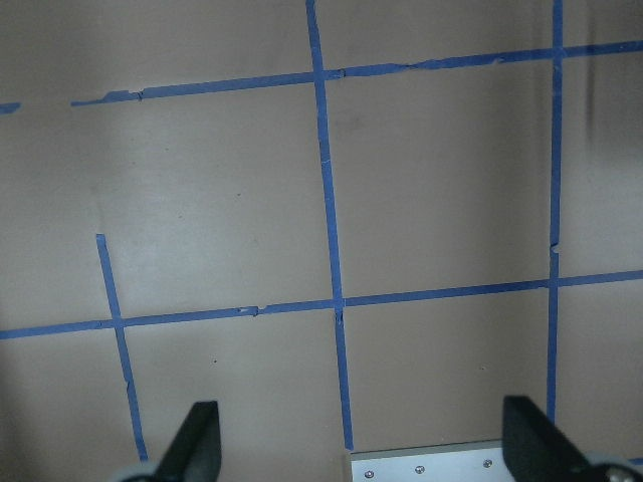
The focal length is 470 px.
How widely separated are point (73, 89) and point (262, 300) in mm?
289

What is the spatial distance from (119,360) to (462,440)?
415mm

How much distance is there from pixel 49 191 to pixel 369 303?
361 mm

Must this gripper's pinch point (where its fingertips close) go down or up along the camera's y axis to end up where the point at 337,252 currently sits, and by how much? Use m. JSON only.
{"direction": "up", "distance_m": 0.045}

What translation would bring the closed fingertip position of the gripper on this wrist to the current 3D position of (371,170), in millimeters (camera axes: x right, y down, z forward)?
(38, -131, 327)

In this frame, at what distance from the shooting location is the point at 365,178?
0.489m

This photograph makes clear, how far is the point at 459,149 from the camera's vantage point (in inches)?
19.01

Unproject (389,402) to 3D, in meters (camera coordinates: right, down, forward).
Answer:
(0.077, 0.189, 0.549)

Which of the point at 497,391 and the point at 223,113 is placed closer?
the point at 223,113

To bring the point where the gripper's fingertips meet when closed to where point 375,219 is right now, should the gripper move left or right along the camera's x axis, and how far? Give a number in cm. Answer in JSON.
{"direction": "right", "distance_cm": 4.3}

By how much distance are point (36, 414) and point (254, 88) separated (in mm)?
455

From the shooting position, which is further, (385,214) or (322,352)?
(322,352)

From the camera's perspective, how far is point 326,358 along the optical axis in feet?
1.756

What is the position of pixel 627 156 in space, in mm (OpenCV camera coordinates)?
(317, -89, 485)

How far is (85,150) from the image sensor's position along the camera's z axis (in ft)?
1.575

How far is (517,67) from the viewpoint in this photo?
0.465 metres

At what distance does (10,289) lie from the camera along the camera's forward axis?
51.3 centimetres

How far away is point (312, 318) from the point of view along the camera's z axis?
524mm

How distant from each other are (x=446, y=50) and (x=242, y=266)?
1.000 feet

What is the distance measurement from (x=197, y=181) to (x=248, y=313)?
0.510 feet

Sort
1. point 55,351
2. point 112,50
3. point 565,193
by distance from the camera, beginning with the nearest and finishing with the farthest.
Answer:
point 112,50, point 565,193, point 55,351

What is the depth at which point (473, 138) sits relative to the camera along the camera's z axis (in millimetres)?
481

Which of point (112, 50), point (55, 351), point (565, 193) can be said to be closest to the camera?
point (112, 50)

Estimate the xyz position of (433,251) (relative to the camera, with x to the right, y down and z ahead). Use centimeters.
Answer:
(11.9, 1.1, 50.8)

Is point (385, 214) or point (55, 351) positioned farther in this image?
point (55, 351)

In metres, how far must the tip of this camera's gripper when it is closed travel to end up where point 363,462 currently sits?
0.450

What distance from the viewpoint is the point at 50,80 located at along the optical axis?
1.524 feet
